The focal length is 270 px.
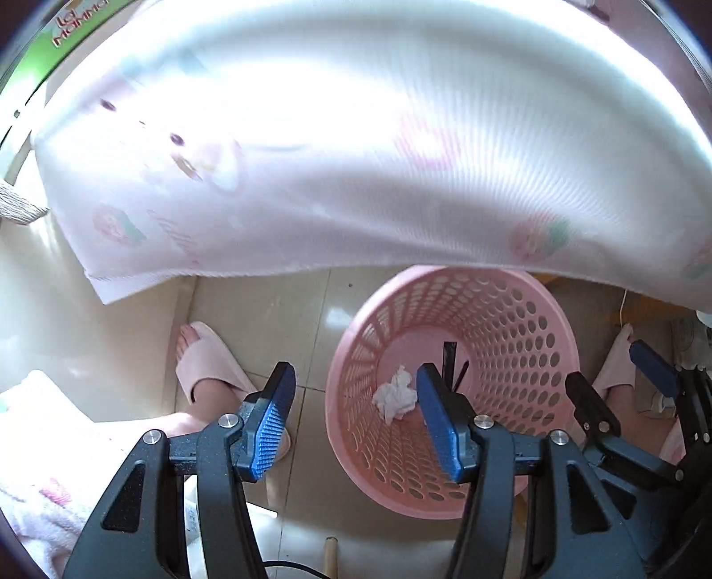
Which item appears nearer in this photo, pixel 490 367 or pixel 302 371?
pixel 490 367

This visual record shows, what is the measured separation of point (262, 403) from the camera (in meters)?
0.09

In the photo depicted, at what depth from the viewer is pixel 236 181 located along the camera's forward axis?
89mm

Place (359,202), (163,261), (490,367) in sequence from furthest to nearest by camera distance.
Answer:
(490,367) > (163,261) > (359,202)

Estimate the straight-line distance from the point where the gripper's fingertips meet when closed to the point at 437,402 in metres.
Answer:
0.05

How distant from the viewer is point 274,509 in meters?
0.38

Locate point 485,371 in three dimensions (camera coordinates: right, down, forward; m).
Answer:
(0.200, 0.113, 0.373)

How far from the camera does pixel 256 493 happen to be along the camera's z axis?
392 mm

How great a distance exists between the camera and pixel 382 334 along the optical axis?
34.2 centimetres

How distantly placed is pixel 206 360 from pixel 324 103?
1.411 feet

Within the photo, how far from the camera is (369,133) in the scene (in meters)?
0.06

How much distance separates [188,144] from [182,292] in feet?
1.42

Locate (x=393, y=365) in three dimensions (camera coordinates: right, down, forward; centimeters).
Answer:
(6.2, 10.9, 42.5)

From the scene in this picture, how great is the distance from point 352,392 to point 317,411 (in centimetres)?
19.0

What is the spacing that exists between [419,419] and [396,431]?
0.06 m

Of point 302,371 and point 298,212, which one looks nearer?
point 298,212

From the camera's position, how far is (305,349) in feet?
1.45

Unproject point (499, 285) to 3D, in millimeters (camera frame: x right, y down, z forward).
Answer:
(145, -12, 248)

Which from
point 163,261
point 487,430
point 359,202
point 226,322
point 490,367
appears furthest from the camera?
point 226,322

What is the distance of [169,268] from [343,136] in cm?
12.4

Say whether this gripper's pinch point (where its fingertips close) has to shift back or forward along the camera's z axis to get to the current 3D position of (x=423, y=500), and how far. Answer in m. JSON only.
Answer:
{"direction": "forward", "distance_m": 0.067}

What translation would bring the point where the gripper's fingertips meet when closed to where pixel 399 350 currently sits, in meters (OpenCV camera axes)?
(0.073, 0.050, 0.299)

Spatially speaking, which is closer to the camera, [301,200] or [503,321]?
[301,200]

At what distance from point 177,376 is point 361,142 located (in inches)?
19.21

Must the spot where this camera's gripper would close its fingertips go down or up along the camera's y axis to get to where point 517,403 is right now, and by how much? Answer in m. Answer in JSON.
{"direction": "down", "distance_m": 0.097}

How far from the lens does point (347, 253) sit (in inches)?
4.78

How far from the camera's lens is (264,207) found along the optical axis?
0.10 m
